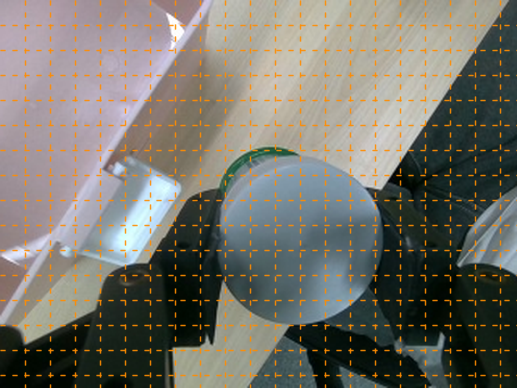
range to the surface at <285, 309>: 9.1 cm.
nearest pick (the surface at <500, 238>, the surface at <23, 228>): The surface at <23, 228>.
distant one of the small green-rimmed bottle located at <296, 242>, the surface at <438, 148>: The surface at <438, 148>.
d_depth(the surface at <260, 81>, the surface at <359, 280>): 16.6 cm.
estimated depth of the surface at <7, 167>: 23.4 cm.
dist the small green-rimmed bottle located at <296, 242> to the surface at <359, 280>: 2.0 cm.
